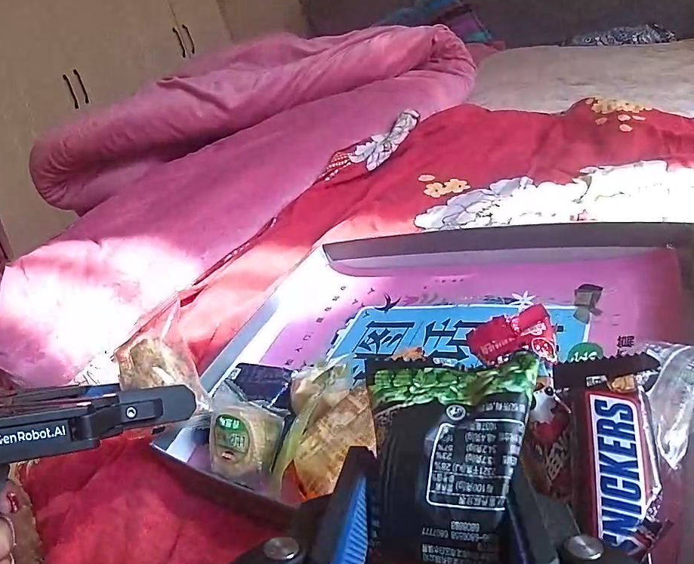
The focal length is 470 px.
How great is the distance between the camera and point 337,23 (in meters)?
2.189

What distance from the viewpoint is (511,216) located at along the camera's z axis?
1.255ft

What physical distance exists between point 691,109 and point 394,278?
0.586 meters

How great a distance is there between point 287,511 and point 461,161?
460 millimetres

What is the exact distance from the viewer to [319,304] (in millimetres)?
378

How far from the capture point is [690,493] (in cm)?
11.7

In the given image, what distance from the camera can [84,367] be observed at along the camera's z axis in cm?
45.6

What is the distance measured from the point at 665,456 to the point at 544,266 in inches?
7.54

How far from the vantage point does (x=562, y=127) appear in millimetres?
566

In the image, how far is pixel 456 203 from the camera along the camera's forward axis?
45.6 cm

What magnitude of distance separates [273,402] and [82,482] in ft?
0.652

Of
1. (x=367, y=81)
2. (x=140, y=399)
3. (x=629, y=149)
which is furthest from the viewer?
(x=367, y=81)

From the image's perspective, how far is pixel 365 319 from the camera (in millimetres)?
338

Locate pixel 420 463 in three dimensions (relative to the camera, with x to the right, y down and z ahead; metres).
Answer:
(0.015, 0.040, 0.096)

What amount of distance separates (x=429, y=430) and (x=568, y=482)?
0.250 ft

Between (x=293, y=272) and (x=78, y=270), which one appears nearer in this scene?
(x=293, y=272)

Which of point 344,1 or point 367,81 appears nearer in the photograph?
point 367,81

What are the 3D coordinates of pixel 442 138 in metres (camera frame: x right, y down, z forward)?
(0.127, -0.204, 0.620)

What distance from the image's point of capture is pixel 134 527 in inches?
9.85

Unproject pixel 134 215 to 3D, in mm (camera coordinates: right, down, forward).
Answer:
(-291, -95, 578)

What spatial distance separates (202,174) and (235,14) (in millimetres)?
2561

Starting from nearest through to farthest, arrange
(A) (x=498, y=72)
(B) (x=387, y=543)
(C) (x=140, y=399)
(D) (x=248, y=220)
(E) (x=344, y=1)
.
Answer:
(B) (x=387, y=543) → (C) (x=140, y=399) → (D) (x=248, y=220) → (A) (x=498, y=72) → (E) (x=344, y=1)

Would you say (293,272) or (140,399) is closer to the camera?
(140,399)
